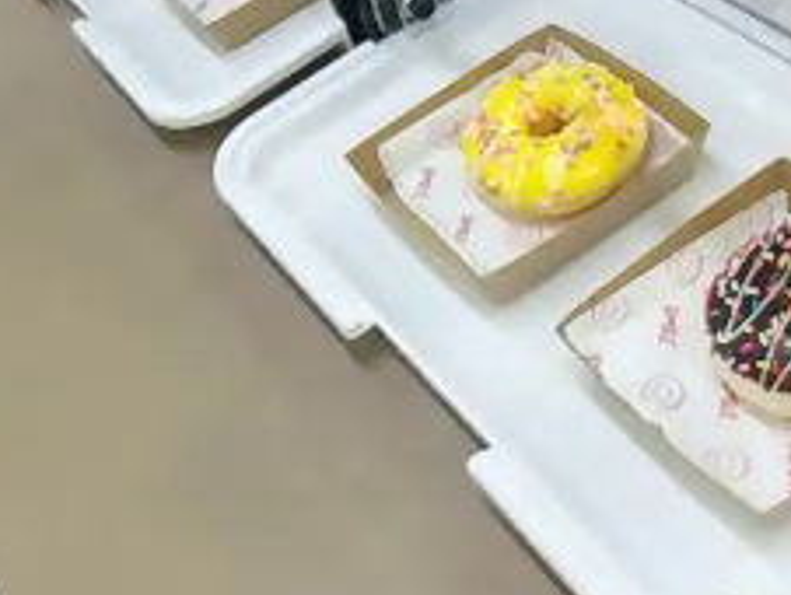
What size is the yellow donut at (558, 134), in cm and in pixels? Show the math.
Actual span ≈ 9.2 cm
Edges: (474, 180), (637, 98)
Span in pixels = √((637 − 474)² + (180 − 98)²) = 182 px
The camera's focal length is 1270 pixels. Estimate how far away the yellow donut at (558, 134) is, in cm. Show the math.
Distance = focal length × actual span ÷ span in pixels = 1270 × 9.2 ÷ 182 = 64.2 cm
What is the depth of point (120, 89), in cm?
83.5
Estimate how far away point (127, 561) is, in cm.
58.2
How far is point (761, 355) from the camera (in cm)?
49.0
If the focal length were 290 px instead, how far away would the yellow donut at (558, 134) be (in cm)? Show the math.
Distance = focal length × actual span ÷ span in pixels = 290 × 9.2 ÷ 182 = 14.7 cm
